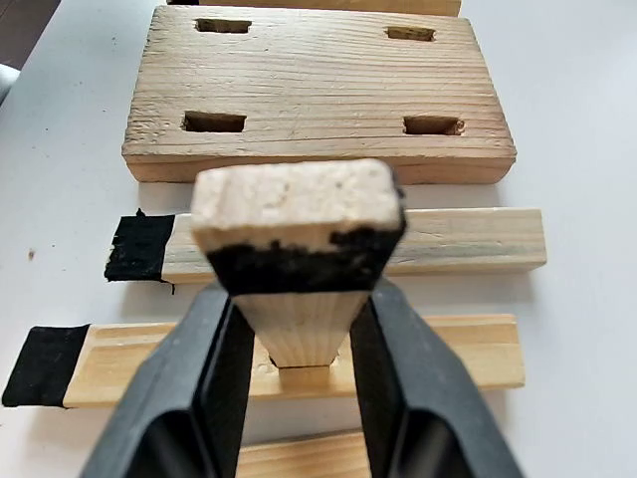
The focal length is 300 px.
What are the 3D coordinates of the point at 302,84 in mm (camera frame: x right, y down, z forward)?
(-7, -98, 173)

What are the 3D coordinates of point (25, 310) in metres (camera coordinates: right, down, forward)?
(-0.137, 0.026, 0.143)

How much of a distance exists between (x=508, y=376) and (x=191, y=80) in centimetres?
21.9

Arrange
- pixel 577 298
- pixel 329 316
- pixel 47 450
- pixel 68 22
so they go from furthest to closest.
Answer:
pixel 68 22 > pixel 577 298 > pixel 47 450 > pixel 329 316

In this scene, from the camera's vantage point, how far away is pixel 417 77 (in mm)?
180

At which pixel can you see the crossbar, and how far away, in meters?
(300, 213), 0.051 meters

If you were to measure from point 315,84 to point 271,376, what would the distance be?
15.7cm

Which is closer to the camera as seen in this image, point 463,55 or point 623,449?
point 623,449

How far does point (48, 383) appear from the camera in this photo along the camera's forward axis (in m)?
0.12

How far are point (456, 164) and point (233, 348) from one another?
156 mm

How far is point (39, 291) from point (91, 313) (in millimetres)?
30

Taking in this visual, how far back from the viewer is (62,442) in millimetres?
119

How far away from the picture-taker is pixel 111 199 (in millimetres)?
170

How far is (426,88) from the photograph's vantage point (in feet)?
0.58

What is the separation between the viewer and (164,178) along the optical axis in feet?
0.56

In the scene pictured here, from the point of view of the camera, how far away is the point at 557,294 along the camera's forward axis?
0.522 ft

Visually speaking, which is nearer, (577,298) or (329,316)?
(329,316)

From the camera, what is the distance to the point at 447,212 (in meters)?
0.15
